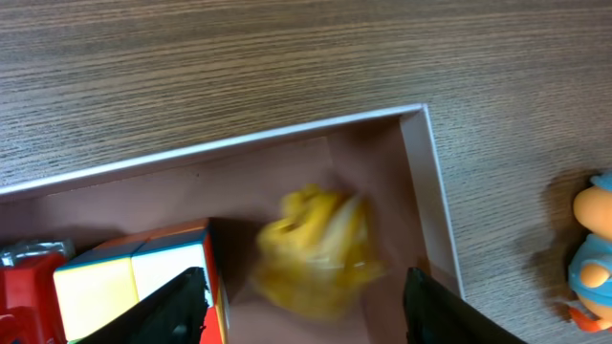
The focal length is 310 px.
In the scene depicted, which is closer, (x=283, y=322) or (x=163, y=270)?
(x=163, y=270)

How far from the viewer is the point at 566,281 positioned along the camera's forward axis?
8.56 inches

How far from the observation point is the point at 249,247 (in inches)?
6.54

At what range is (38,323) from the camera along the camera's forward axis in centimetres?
10.6

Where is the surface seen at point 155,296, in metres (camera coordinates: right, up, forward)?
(-0.036, -0.029, 0.072)

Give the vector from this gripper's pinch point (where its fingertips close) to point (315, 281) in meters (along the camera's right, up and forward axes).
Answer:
(0.006, -0.027, 0.077)

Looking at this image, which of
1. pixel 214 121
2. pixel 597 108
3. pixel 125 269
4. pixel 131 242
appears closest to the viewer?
pixel 125 269

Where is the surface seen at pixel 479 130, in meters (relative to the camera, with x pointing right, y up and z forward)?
(0.111, 0.027, 0.198)

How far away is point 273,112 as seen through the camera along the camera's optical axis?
0.551ft

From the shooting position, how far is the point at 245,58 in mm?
164

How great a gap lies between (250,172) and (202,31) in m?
0.077

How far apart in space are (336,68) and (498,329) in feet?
0.484

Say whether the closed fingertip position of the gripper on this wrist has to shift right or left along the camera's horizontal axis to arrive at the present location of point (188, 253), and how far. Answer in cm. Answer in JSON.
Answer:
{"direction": "left", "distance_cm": 4.2}

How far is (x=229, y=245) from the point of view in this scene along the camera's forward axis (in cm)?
16.4

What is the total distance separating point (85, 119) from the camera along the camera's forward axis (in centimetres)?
14.8

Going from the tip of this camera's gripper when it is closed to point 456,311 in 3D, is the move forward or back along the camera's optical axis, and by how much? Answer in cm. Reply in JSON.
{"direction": "back", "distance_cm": 2.9}

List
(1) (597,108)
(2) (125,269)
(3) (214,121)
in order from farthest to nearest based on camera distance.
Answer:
1. (1) (597,108)
2. (3) (214,121)
3. (2) (125,269)

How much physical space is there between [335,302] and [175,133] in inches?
4.99

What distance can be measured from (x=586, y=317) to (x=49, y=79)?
34.7cm

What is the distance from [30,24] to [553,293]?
345 mm

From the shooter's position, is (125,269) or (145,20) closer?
(125,269)

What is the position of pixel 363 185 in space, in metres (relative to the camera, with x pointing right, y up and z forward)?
(0.033, -0.007, 0.179)

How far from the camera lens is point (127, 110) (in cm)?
15.2

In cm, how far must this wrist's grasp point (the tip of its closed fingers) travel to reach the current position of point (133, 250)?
6.8

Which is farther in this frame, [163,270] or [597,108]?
[597,108]

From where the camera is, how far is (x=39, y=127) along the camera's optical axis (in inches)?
5.64

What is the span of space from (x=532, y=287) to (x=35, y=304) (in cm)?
27.2
